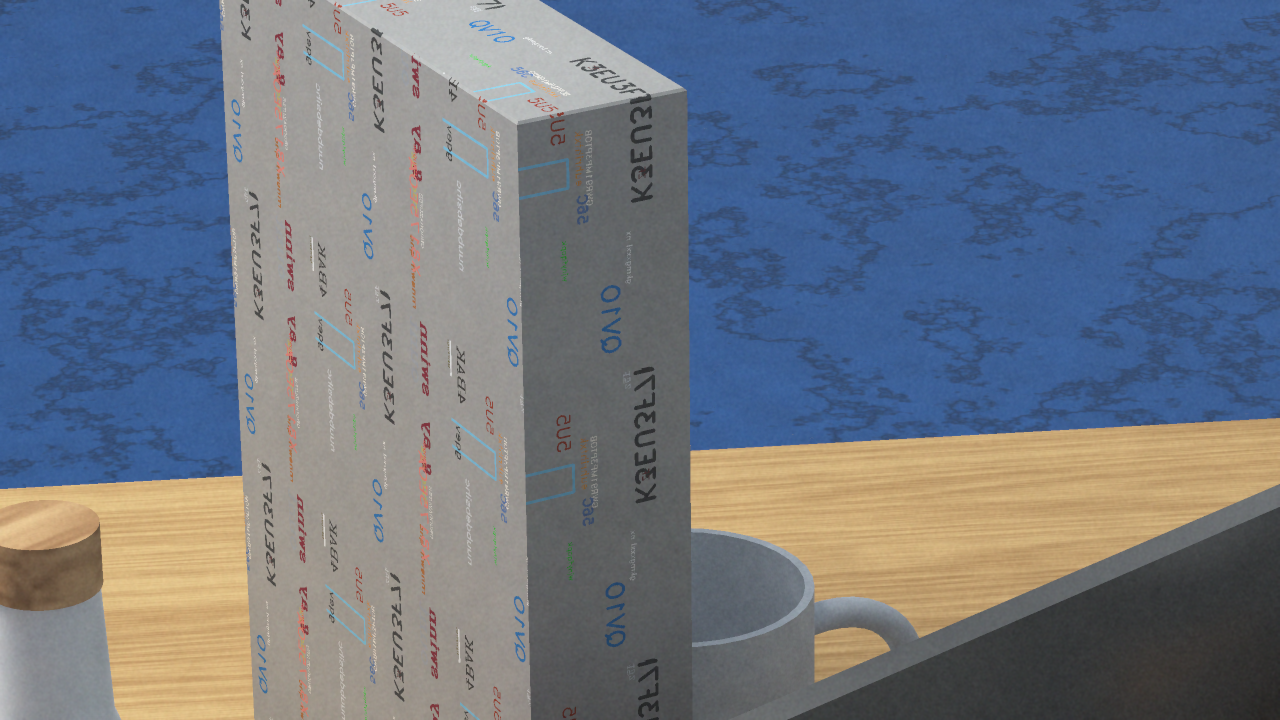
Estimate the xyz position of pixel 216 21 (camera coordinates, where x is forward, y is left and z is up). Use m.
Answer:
(4.686, 0.406, 0.325)

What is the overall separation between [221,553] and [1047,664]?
16.44 inches

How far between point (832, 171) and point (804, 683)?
109.12 inches

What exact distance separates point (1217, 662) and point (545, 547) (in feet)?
0.744

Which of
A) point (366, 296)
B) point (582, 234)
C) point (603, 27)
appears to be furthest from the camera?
point (603, 27)

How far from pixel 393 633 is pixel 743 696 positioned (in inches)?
4.39

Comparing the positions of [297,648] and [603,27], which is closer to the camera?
[297,648]

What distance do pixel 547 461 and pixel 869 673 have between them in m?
0.110

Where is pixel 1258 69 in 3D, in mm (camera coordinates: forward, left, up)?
(4528, -573, 269)

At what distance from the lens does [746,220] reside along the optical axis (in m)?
4.197

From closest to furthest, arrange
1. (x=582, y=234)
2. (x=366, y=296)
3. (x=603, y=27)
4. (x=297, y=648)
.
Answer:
(x=582, y=234), (x=366, y=296), (x=297, y=648), (x=603, y=27)

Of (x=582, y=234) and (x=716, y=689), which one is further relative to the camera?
(x=716, y=689)

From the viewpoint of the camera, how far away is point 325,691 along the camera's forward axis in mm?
1567

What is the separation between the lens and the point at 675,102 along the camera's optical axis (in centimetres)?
137.9

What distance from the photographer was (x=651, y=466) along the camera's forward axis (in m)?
1.418

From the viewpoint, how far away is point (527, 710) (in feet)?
4.691

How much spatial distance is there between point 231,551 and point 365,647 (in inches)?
9.49

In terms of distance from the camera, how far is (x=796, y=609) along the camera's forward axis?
1535 millimetres

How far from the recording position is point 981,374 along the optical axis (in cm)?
388.7

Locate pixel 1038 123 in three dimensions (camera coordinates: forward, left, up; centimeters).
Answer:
(440.5, -35.9, 21.3)

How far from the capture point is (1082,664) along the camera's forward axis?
4.774 feet

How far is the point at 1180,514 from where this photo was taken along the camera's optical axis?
1781 mm
